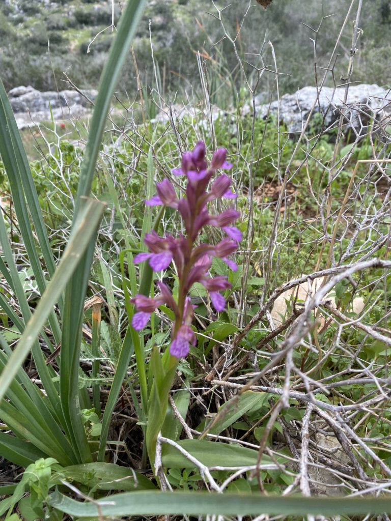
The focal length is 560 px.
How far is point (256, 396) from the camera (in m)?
0.329
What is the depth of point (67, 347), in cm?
27.7
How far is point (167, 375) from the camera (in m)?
0.274
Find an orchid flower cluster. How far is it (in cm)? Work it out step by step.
Position in the image: (189, 245)
Opposite edges: (170, 352), (204, 144)
Span in the image = √((204 - 170)² + (352 - 144)²) = 211 px
Physical span ≈ 9.6 cm
Distance = focal length × physical span / span in the image = 560 × 9.6 / 211 = 25.5 cm
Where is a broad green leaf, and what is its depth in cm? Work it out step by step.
Position in the image: (208, 454)
Opposite edges: (161, 453), (268, 456)
Span in the image = √((268 - 161)² + (456 - 453)²) = 107 px
Physical span ≈ 5.5 cm
Distance = focal length × physical span / span in the image = 560 × 5.5 / 107 = 28.8 cm
